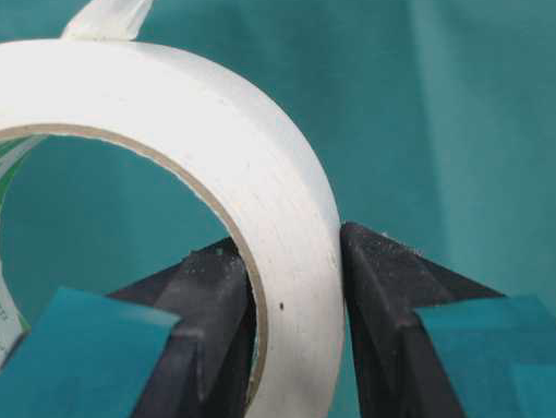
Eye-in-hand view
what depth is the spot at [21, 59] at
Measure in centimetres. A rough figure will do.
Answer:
12 cm
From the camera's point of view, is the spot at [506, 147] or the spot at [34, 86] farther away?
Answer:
The spot at [506, 147]
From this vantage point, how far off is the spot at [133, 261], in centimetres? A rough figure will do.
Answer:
32 cm
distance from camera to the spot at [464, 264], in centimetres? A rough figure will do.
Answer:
31 cm
